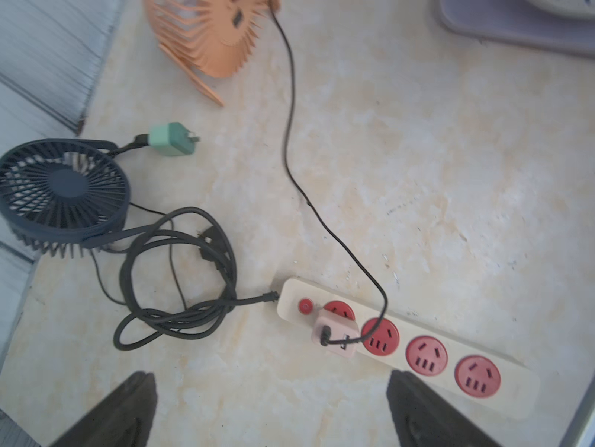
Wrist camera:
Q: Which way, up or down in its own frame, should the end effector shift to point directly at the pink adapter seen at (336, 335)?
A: down
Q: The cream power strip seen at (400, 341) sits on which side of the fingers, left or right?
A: right
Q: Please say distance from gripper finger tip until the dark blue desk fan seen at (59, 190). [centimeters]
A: roughly 31.1 centimeters
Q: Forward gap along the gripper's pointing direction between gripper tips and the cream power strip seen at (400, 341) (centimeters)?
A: roughly 11.4 centimeters
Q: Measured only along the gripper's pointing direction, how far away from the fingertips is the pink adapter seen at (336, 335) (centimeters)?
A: roughly 10.2 centimeters
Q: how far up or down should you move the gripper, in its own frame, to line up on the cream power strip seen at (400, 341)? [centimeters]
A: 11.0 centimeters down
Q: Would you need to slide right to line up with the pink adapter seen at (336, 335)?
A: yes
